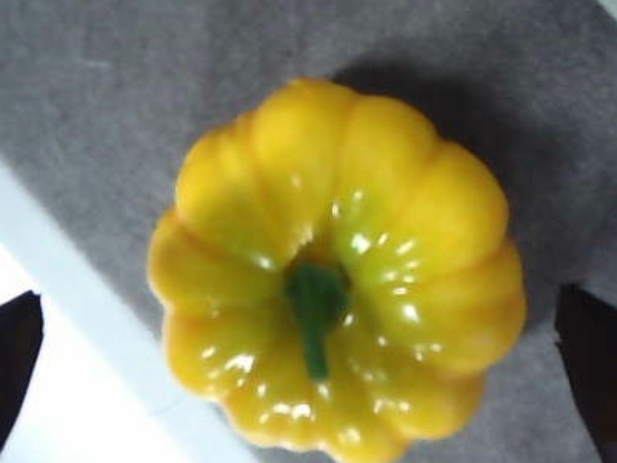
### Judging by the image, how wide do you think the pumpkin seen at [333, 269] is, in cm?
It measures about 7.1 centimetres.

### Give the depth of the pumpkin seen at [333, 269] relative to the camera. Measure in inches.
Maybe 5.3 inches.

